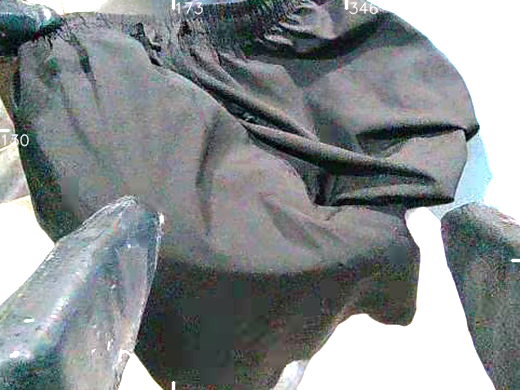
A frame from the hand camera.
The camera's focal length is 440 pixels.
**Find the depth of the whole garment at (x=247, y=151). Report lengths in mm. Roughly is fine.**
330

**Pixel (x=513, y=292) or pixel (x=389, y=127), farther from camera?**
pixel (x=389, y=127)

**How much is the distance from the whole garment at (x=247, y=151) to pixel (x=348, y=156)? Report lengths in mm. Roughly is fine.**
76

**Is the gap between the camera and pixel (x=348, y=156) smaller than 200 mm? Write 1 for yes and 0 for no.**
0

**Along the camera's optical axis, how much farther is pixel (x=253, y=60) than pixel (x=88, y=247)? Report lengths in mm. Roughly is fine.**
319

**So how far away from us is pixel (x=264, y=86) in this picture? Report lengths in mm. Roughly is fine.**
389

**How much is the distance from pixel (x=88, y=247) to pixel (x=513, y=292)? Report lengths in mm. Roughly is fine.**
72

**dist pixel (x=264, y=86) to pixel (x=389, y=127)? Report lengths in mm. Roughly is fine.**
117

